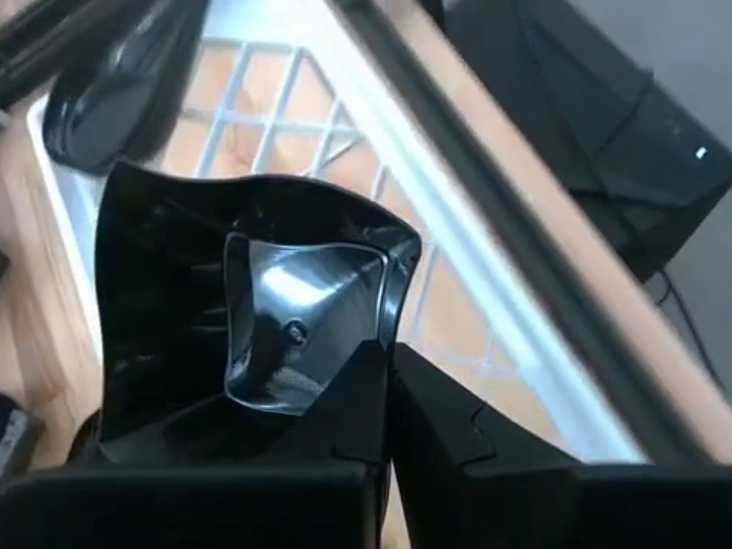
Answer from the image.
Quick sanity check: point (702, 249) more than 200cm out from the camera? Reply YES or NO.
NO.
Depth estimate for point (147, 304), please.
Approx. 12.5cm.
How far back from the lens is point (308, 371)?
Approx. 12.1cm.
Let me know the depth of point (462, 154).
Approx. 32.9cm.
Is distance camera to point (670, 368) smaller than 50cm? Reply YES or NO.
YES.
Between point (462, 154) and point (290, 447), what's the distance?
Approx. 29.4cm.
